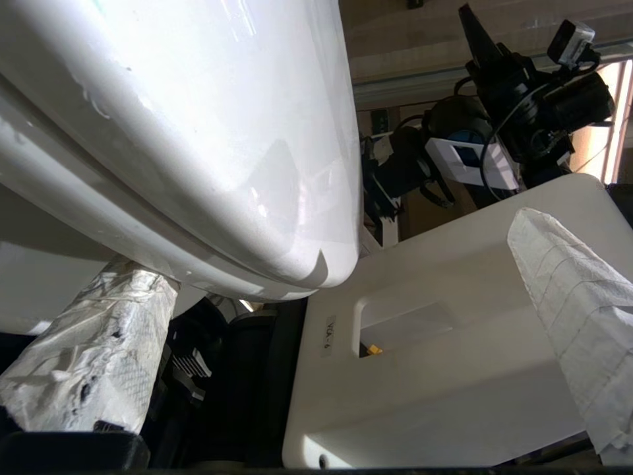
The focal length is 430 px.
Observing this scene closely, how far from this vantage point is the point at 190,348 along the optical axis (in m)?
0.575

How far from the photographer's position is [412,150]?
0.577m

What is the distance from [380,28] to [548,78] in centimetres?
102.4

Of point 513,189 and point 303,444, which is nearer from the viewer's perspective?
point 303,444

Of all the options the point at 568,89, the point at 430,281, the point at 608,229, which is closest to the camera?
the point at 608,229

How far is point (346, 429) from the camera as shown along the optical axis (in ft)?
0.920

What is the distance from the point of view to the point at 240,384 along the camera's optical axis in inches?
15.43

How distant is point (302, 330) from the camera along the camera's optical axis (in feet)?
1.223

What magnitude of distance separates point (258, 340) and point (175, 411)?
0.163m

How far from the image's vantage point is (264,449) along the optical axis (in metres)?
0.307

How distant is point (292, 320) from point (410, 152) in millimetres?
308

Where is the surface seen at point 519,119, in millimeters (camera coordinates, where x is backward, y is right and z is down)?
(-529, 249, -145)

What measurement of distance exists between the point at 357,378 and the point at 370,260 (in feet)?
0.401

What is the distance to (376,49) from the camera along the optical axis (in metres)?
1.431

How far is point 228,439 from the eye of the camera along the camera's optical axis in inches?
13.58

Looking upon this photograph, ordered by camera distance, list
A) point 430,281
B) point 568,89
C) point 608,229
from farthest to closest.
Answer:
point 568,89 → point 430,281 → point 608,229

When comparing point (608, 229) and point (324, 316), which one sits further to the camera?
point (324, 316)

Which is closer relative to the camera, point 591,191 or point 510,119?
point 591,191

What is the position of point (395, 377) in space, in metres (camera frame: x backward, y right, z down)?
(-0.285, 0.053, 0.094)

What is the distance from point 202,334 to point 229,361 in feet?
0.608

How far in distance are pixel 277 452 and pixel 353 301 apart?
0.132 meters

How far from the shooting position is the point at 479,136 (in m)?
0.540

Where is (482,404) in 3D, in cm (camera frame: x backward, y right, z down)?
(-26.2, 10.2, 10.3)
